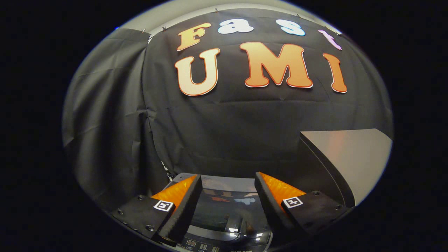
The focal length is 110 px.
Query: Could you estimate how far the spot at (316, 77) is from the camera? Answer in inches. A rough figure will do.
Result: 11 inches
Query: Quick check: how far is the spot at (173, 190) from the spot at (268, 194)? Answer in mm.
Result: 97 millimetres
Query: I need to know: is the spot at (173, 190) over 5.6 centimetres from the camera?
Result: yes
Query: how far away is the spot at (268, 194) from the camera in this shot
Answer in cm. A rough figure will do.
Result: 9 centimetres
